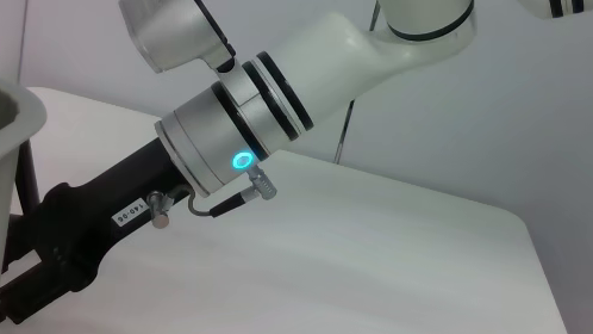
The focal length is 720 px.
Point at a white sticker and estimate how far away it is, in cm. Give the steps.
Location: (138, 208)
Opposite edges: (116, 222), (144, 203)
Apparent span = √((144 − 116)² + (222 − 203)²) = 34 px
Physical span ≈ 1.9 cm
Distance = focal length × physical span ÷ apparent span = 720 × 1.9 ÷ 34 = 40.2 cm
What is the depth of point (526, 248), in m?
0.73
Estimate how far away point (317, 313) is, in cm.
53.0
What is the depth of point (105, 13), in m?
0.81
